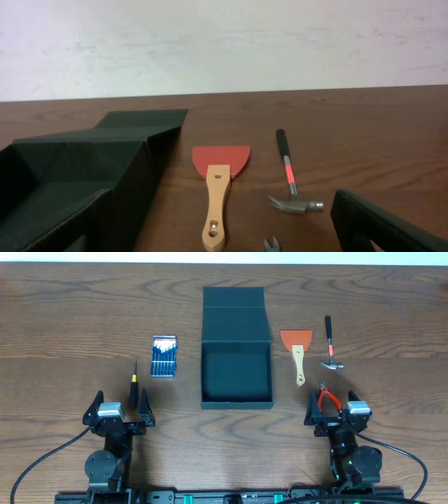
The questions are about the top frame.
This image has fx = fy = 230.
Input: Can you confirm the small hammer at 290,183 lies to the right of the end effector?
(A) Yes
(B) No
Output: (A) Yes
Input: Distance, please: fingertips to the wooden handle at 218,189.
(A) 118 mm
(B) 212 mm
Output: (B) 212 mm
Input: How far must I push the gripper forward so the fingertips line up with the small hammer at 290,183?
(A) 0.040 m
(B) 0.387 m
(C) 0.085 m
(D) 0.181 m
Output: (D) 0.181 m
